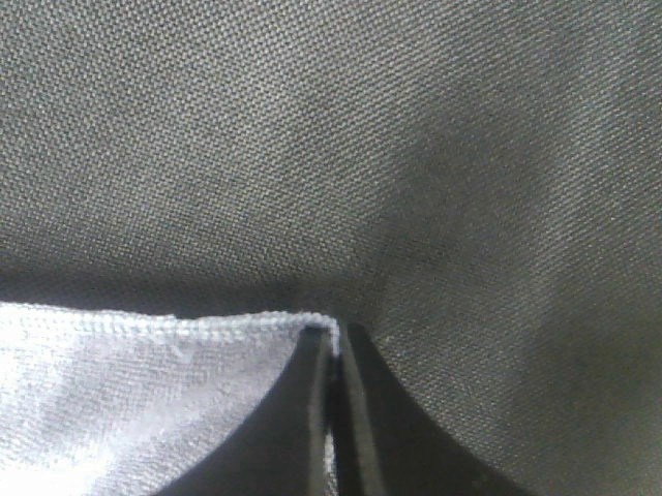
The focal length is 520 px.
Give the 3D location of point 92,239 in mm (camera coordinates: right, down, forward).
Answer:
(-71, 3, 154)

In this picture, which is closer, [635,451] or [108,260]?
[108,260]

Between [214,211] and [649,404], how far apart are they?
16.7 cm

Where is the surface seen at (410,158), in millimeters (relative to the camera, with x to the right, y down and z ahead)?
(25, -23, 164)

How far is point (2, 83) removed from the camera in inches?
5.81

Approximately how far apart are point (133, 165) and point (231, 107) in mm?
33

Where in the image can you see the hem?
[156, 329]

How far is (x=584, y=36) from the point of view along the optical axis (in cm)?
16.8

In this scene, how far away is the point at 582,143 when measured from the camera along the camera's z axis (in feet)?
0.562

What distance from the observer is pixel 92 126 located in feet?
0.496

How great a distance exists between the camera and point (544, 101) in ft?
0.552

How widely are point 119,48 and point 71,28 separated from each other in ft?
0.045

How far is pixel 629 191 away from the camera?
0.573ft

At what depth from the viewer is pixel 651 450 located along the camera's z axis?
19.0cm

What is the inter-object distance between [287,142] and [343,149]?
1.8cm

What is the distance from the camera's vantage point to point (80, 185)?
0.152 m
